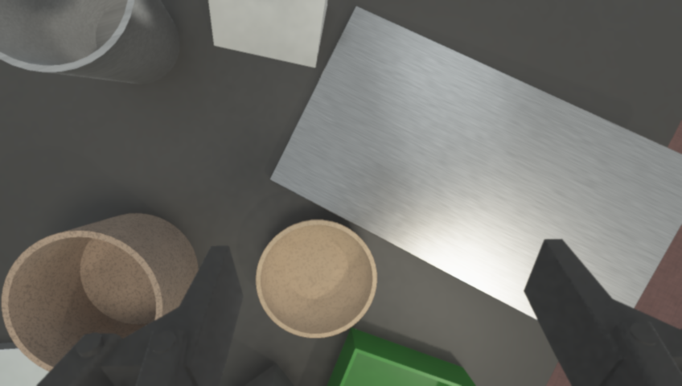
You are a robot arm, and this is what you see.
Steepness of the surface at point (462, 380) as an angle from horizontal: 90°
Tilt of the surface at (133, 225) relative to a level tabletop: 90°
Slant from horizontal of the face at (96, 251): 0°
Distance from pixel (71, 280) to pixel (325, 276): 7 inches
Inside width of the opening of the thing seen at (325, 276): 3 inches
